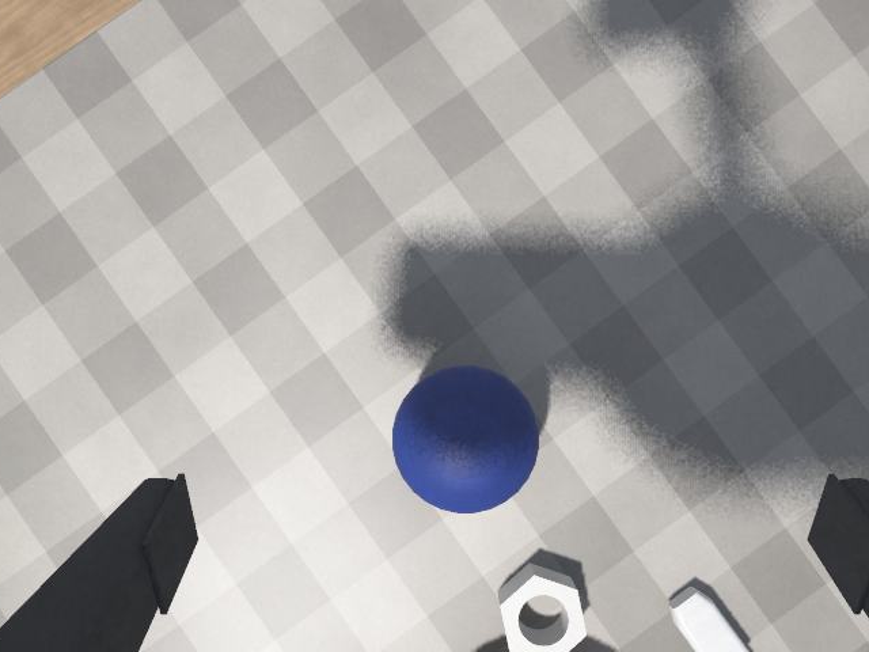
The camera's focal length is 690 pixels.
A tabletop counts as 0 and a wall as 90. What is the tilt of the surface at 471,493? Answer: 38°
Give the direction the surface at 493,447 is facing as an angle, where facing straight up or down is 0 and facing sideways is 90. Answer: 20°
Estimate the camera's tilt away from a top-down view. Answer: 2°
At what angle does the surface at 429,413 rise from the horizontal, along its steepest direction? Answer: 39°
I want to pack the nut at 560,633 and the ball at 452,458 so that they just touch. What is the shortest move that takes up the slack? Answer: 3 cm
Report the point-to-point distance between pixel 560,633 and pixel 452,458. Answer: 8 cm
